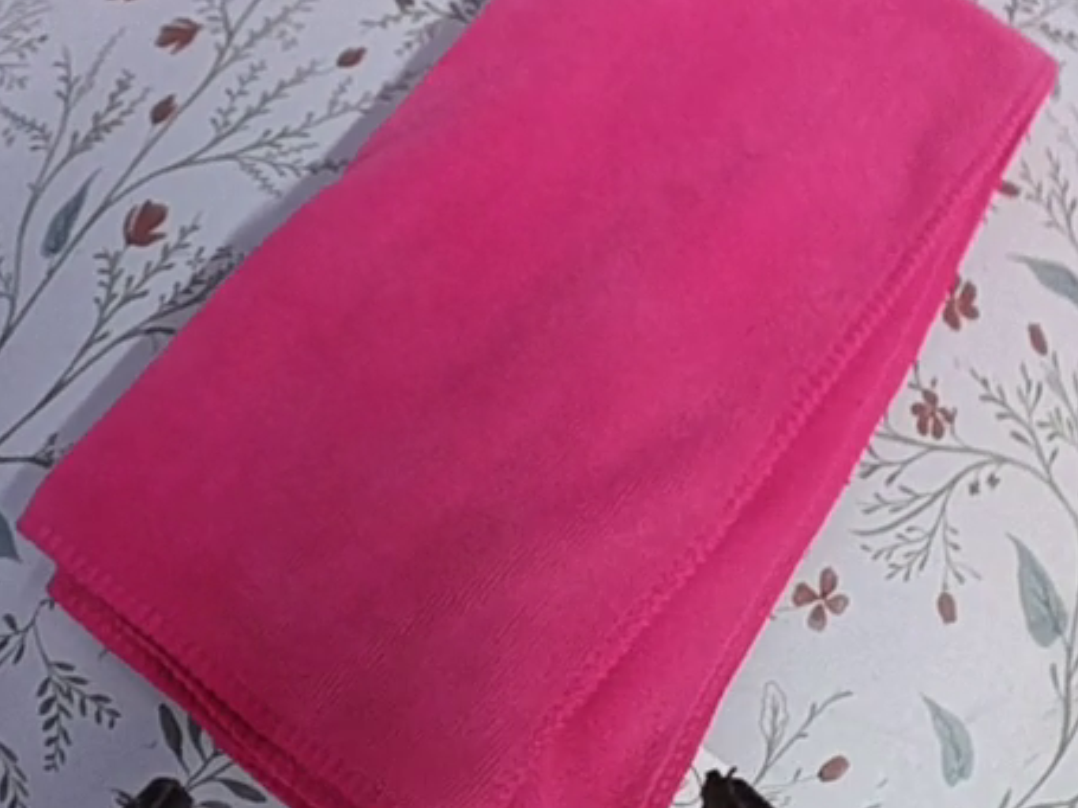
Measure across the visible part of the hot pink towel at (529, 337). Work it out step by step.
True span ≈ 14.4 cm
Edges: (318, 196), (815, 528)
Apparent span = √((815 − 318)² + (528 − 196)²) = 598 px
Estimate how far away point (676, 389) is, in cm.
17.6
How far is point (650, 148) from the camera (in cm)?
19.4
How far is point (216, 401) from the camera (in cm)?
18.1
